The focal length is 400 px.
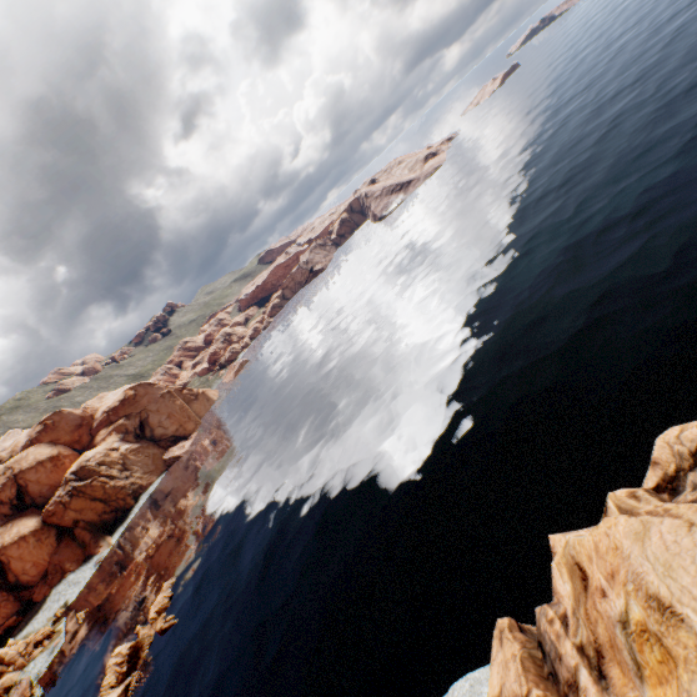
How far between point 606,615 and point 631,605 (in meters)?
0.87

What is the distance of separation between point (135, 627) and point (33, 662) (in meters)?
30.4

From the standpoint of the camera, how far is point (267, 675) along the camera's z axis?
96.7 ft

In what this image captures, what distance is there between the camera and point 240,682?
3077cm

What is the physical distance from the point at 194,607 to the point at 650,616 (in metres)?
49.6

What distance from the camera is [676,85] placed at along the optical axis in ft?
183

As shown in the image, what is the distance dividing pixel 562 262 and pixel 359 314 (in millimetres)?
42439

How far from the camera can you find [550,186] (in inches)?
2375

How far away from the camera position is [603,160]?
54410mm

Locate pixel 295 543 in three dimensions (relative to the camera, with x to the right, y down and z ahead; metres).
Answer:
(-5.29, 19.55, 39.16)

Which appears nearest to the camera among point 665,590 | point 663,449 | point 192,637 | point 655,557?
point 665,590

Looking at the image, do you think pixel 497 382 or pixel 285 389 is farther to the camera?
pixel 285 389

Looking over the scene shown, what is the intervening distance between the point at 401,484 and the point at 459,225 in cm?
5730

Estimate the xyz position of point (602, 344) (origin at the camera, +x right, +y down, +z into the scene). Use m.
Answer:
(19.58, -0.28, 31.07)

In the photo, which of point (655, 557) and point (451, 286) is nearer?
point (655, 557)

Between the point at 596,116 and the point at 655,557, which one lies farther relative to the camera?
the point at 596,116

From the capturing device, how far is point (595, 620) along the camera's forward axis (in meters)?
7.97

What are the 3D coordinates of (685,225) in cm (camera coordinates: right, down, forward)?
(2844, -1032, 3450)

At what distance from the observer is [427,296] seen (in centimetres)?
6214

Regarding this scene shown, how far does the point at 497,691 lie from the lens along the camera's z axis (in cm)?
1071

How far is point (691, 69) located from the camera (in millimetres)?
56316

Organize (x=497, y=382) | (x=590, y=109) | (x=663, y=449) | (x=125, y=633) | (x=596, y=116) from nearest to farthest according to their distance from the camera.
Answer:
(x=663, y=449) < (x=497, y=382) < (x=125, y=633) < (x=596, y=116) < (x=590, y=109)

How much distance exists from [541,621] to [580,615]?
66.1 inches
